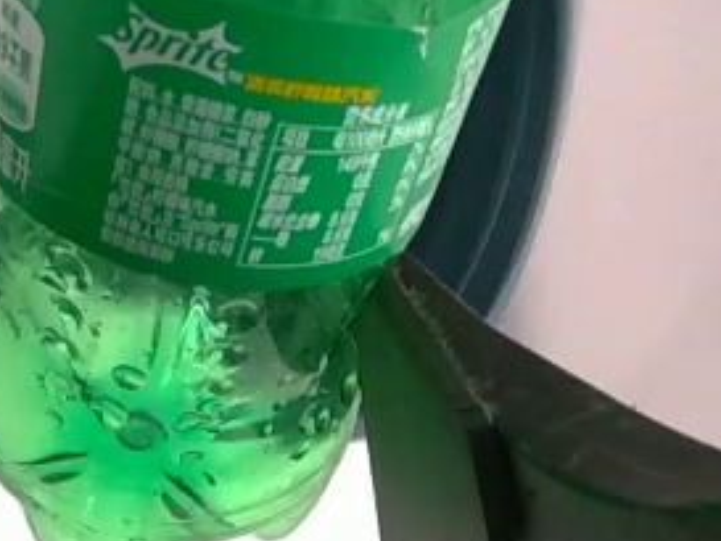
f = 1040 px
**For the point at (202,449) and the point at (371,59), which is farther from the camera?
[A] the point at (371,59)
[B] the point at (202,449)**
[B]

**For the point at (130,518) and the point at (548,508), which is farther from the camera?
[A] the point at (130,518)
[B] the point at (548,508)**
[A]

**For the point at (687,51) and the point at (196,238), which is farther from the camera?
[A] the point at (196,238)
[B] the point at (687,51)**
[B]

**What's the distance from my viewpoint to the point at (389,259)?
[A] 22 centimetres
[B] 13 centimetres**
[B]

